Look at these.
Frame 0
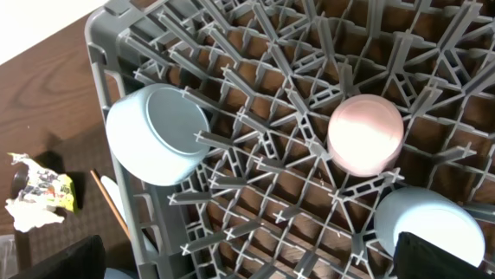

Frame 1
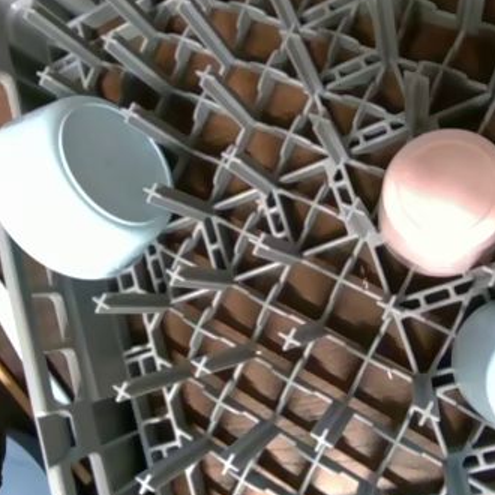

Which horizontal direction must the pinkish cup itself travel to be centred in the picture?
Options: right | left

left

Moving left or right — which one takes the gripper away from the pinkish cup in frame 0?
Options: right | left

left

